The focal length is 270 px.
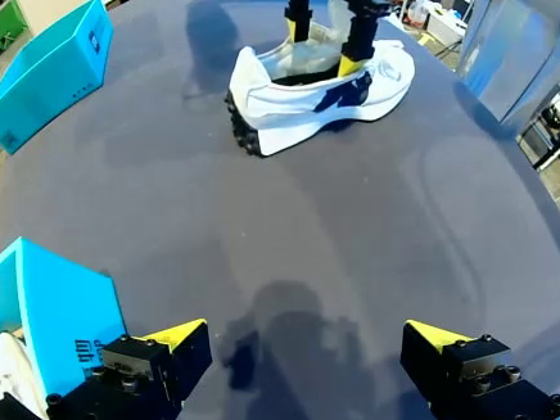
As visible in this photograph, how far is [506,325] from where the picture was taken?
21.9 centimetres

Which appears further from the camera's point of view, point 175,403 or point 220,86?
point 220,86

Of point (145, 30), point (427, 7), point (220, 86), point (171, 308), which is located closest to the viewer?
point (171, 308)

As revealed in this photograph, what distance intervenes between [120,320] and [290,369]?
189mm

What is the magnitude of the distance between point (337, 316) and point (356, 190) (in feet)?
0.47

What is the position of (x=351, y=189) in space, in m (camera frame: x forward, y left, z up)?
(0.302, -0.081, 0.024)

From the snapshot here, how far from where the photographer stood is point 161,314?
0.829 feet

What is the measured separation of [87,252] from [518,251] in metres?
0.57

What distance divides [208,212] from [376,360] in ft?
0.78

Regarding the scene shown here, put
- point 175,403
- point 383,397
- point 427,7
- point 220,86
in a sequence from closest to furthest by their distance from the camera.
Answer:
point 175,403 < point 383,397 < point 220,86 < point 427,7

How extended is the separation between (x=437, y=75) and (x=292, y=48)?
11.76 inches

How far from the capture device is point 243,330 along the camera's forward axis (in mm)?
244

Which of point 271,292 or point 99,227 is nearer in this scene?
point 271,292

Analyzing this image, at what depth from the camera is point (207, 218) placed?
0.968ft

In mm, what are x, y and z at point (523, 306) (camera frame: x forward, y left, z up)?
(225, -307, -121)

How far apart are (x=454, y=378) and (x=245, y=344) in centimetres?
21.5

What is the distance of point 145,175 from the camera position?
1.068 feet

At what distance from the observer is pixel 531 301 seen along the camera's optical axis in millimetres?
225

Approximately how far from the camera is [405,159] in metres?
0.32

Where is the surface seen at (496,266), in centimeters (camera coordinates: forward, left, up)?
(25.1, -26.4, -6.8)

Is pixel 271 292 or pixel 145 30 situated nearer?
pixel 271 292

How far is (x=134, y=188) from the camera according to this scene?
31.9 centimetres

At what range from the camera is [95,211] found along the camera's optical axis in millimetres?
309
